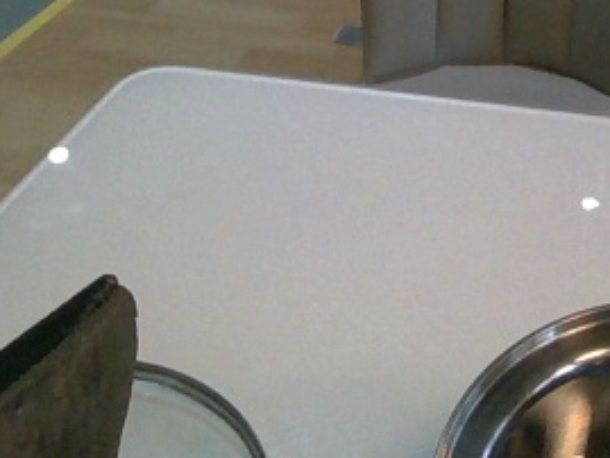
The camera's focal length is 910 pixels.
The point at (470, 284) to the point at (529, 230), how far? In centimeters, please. 7.7 centimeters
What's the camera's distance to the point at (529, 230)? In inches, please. 26.6 inches
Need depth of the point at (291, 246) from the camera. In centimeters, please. 68.0 centimeters
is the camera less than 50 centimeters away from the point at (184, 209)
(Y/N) N
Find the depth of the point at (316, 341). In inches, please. 23.6 inches
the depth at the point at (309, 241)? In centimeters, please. 68.3 centimeters
